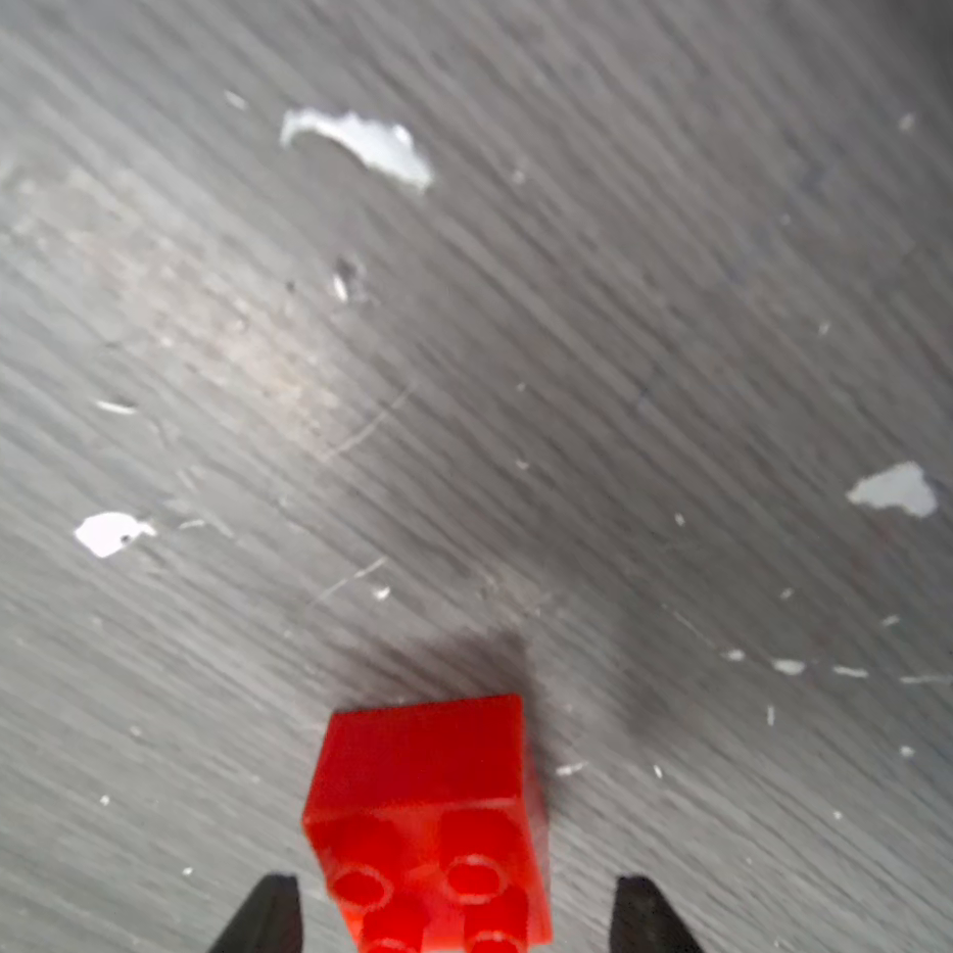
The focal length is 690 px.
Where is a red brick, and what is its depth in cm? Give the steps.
Location: (430, 791)
Opposite edges: (312, 852), (544, 830)
Apparent size = sqrt((544 - 312)**2 + (852 - 830)**2) = 233 px
Real size ~ 3.3 cm
Depth = focal length * real size / apparent size = 690 * 3.3 / 233 = 9.8 cm
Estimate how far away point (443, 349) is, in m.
0.081
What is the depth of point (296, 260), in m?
0.077
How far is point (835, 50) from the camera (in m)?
0.065
